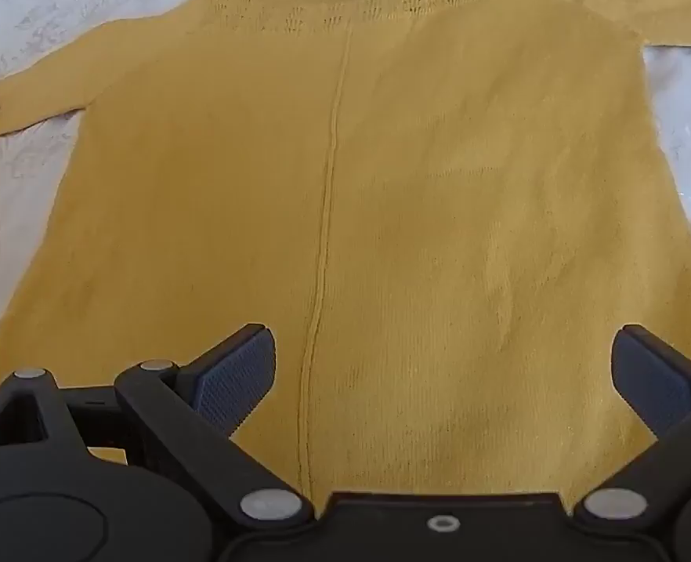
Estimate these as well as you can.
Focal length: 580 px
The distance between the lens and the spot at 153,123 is 40.8 centimetres.
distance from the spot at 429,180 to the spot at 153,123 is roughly 22.1 centimetres
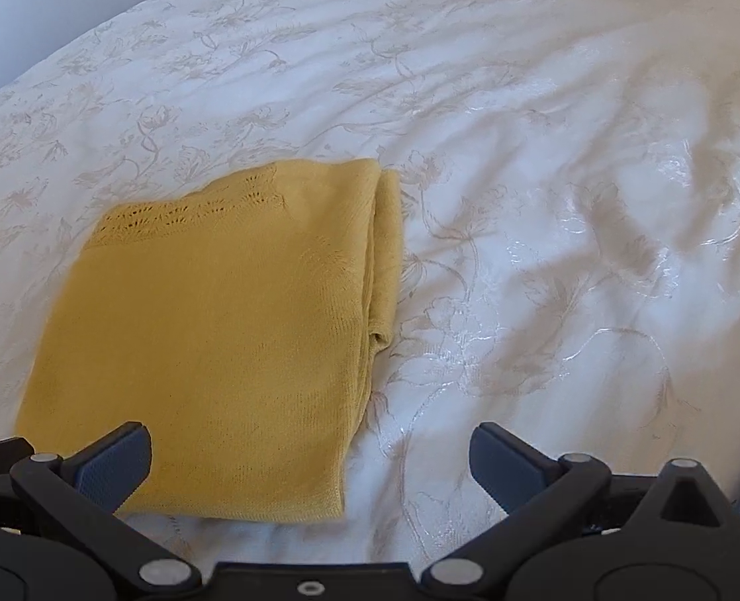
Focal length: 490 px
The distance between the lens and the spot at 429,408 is 24.6 centimetres.
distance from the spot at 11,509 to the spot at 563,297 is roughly 29.2 centimetres
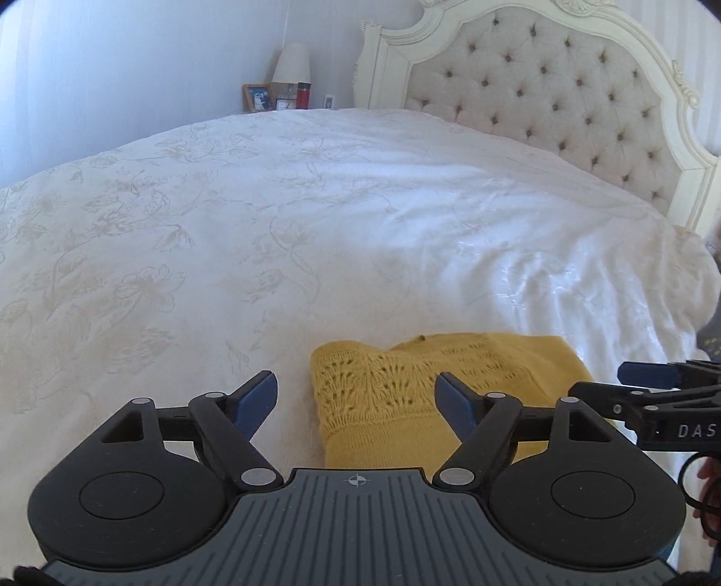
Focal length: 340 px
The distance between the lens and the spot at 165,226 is 35.6 centimetres.
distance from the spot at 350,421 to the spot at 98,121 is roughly 146.7 centimetres
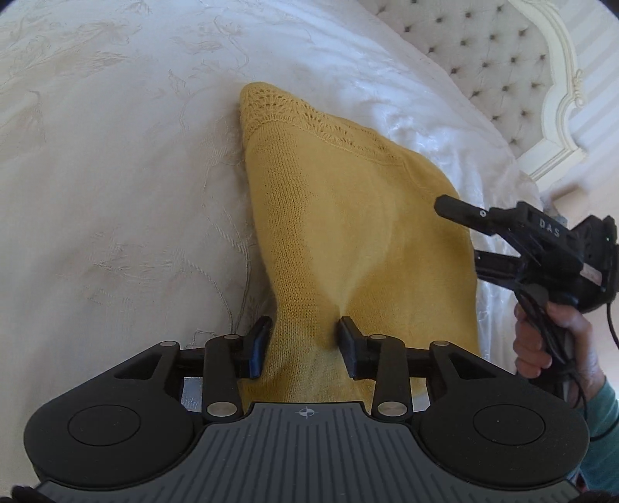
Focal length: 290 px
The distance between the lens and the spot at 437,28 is 97.0 centimetres.
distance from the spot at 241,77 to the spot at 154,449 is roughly 28.6 centimetres
